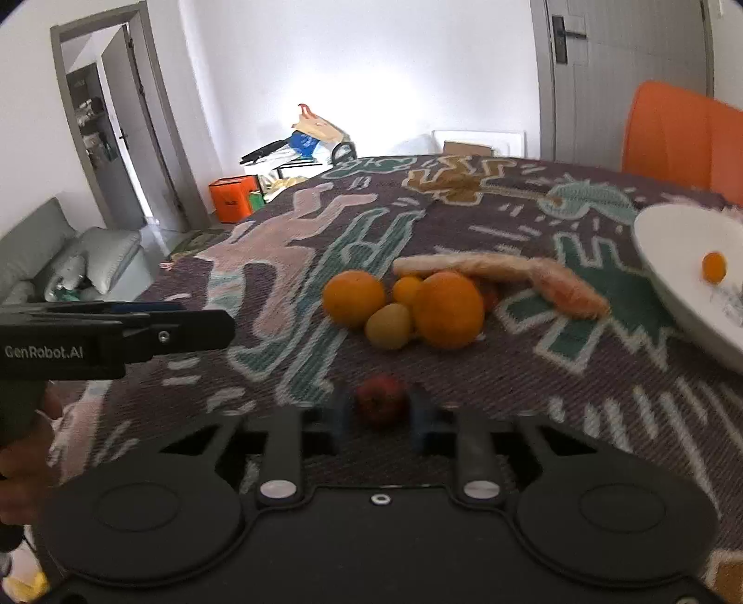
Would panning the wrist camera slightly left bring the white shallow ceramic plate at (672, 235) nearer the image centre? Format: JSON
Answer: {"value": "no"}
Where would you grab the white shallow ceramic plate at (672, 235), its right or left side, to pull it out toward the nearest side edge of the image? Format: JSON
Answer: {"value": "right"}
